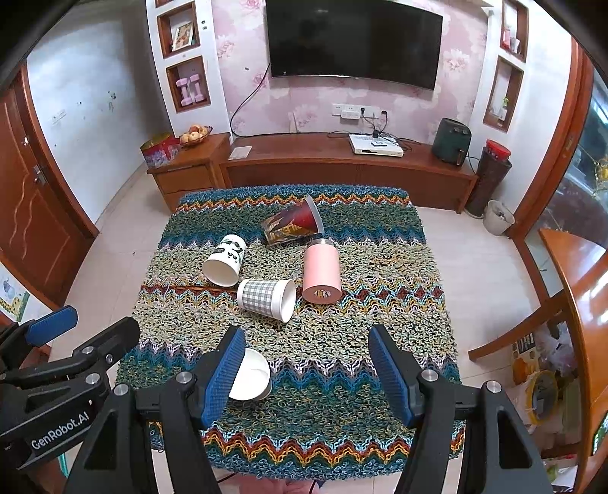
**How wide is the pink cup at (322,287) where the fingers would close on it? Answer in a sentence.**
In reality, the pink cup at (322,287) is 0.061 meters wide.

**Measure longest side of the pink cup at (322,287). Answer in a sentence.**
The actual length of the pink cup at (322,287) is close to 0.117 meters.

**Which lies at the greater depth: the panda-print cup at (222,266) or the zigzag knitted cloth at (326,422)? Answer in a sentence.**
In this photo, of the panda-print cup at (222,266) and the zigzag knitted cloth at (326,422), the more distant one is the panda-print cup.

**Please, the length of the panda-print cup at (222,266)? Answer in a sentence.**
From one end to the other, the panda-print cup at (222,266) is roughly 0.101 meters.

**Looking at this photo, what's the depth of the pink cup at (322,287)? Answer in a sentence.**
The picture puts the pink cup at (322,287) at a depth of 0.372 meters.

